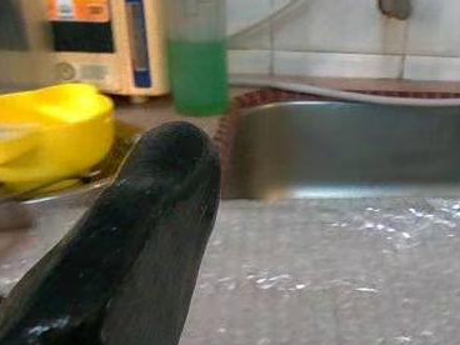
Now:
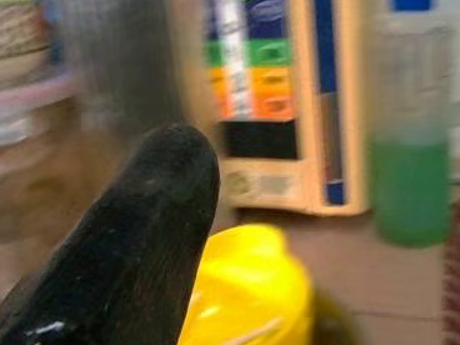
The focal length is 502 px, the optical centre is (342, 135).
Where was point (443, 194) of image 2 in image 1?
[221, 80]
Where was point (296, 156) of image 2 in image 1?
[111, 50]
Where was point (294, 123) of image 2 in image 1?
[109, 24]
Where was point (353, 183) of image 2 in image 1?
[155, 71]
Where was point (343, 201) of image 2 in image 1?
[148, 85]
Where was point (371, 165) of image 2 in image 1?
[168, 57]
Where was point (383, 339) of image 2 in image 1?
hidden
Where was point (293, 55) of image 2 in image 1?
out of view
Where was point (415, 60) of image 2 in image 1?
out of view
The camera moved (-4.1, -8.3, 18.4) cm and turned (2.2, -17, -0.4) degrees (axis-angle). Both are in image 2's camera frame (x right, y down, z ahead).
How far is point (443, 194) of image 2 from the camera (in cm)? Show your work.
In image 1: (221, 80)
Lens distortion: small
Corrected for the turn = (221, 80) rotated by (-2.2, 17, 0.4) degrees = (373, 100)
Disparity in y = 100 - 194 = -94 px
Pixels from centre = 100 - 135 = -35 px
Depth = (focal length · move down - pixels from centre · move ahead) / disparity = (502 · (-8.3) - (-35) · 18.4) / (-94) = (-4166.6 - (-644)) / (-94) = -3522.6 / (-94) = 37.5 cm
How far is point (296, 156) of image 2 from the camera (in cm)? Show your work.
In image 1: (111, 50)
Lens distortion: small
Corrected for the turn = (111, 50) rotated by (-2.2, 17, 0.4) degrees = (275, 75)
Disparity in y = 75 - 156 = -81 px
Pixels from centre = 75 - 135 = -60 px
Depth = (focal length · move down - pixels from centre · move ahead) / disparity = (502 · (-8.3) - (-60) · 18.4) / (-81) = (-4166.6 - (-1104)) / (-81) = -3062.6 / (-81) = 37.8 cm
